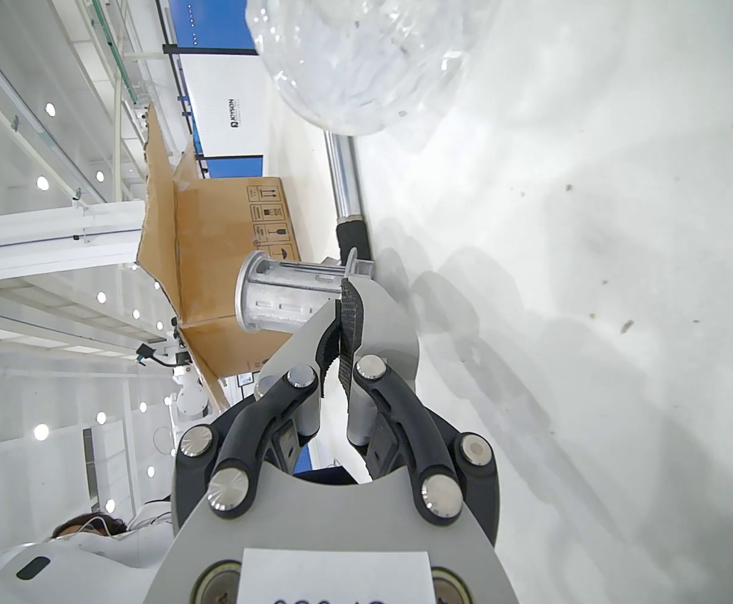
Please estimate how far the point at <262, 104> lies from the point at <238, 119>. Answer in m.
0.352 m

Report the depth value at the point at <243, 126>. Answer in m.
3.274 m

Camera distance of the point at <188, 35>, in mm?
2233 mm

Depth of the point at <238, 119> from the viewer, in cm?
316.9 cm

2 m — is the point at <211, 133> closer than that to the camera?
nope

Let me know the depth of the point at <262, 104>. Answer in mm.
3071 mm

